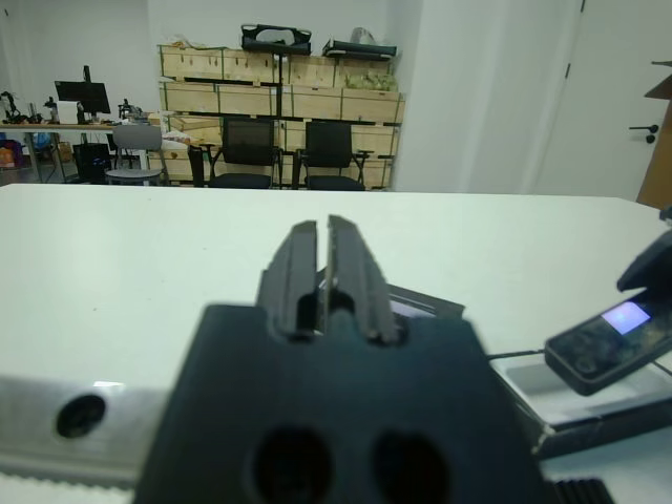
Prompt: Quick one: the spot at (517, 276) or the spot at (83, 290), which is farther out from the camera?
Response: the spot at (517, 276)

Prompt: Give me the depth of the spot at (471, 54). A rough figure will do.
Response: 96 inches

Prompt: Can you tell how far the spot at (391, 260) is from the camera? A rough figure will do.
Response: 13 inches

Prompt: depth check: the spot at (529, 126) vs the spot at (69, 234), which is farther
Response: the spot at (529, 126)

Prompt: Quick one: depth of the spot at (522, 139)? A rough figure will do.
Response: 105 inches

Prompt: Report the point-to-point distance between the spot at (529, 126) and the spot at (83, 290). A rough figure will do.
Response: 130 inches

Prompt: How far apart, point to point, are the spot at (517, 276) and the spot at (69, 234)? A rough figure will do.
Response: 20 inches

